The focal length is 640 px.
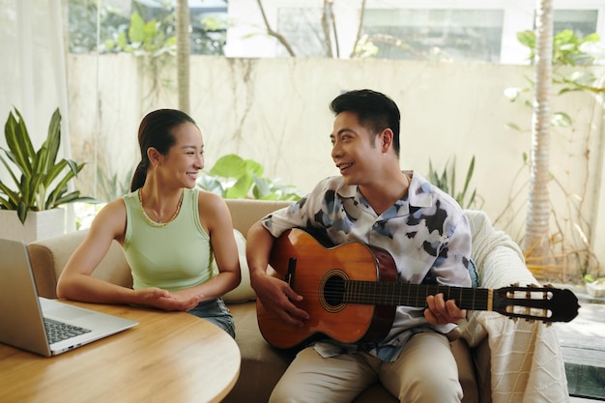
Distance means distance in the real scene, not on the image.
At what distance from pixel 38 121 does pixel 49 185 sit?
0.69 meters

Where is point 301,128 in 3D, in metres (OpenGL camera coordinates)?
(-0.01, 0.61, -5.27)

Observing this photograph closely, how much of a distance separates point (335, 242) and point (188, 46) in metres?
3.26

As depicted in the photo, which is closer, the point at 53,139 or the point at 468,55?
the point at 53,139

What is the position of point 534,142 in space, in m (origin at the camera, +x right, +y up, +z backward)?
(1.60, 0.41, -4.40)

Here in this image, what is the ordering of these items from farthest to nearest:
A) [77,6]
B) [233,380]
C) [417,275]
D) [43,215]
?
1. [77,6]
2. [43,215]
3. [417,275]
4. [233,380]

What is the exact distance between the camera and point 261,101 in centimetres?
532

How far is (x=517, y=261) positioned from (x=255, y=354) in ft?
3.36

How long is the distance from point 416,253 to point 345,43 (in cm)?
366

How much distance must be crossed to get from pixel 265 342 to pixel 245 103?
3375 millimetres

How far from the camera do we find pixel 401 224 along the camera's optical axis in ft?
6.71

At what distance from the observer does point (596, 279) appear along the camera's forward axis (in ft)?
15.5

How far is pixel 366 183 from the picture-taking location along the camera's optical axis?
2082 millimetres

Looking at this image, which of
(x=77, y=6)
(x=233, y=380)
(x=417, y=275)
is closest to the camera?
(x=233, y=380)

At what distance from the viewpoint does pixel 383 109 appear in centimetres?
212

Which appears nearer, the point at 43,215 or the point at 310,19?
the point at 43,215

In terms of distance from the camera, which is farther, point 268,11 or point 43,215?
point 268,11

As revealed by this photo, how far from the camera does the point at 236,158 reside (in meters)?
4.09

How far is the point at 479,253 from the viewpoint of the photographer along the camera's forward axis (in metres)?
2.57

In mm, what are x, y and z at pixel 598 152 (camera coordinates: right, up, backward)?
(2187, 364, -4719)

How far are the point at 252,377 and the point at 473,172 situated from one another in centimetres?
330

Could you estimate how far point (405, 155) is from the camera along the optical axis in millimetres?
5090

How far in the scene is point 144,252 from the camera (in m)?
2.00
